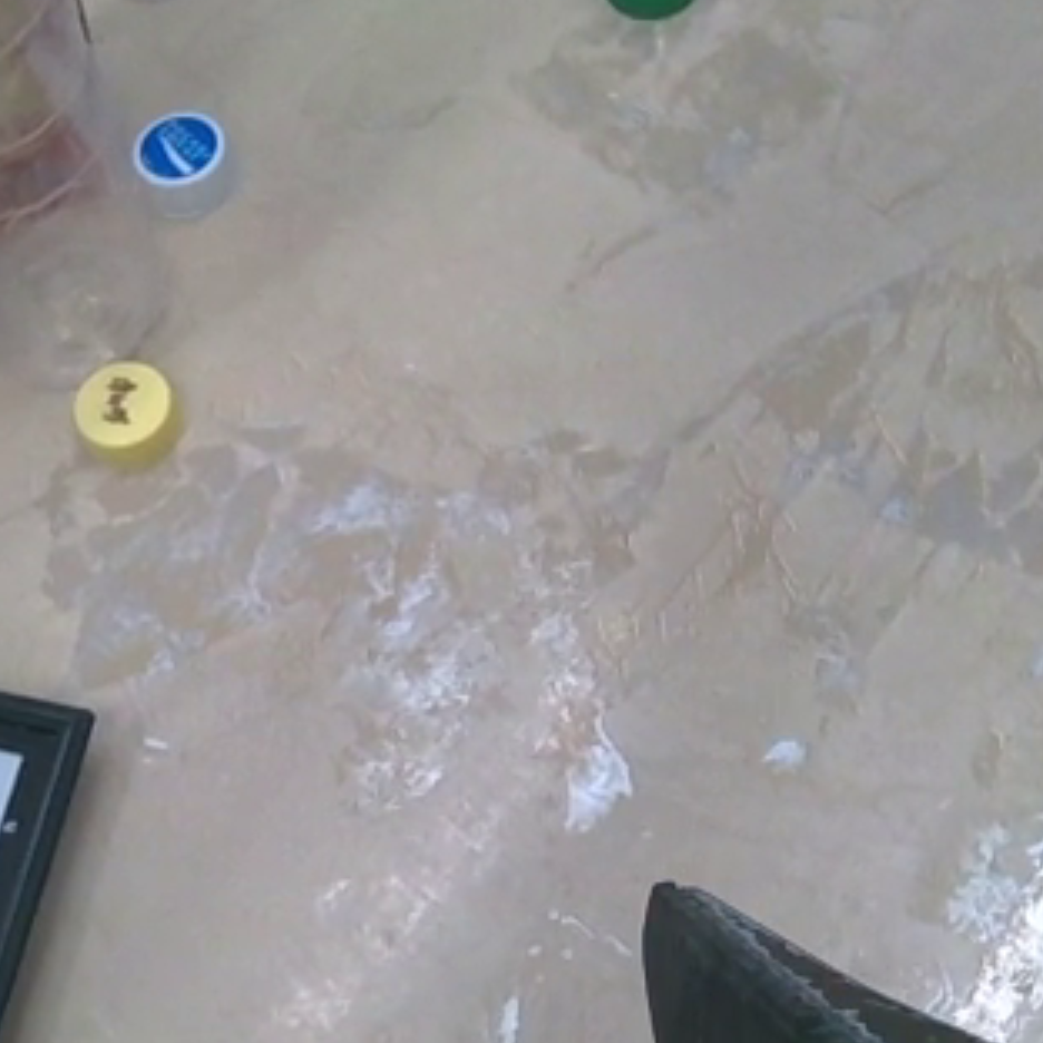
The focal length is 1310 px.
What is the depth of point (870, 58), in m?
0.403
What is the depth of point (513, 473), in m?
0.365
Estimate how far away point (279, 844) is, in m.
0.334
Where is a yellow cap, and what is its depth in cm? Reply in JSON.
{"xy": [122, 406], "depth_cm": 37.4}
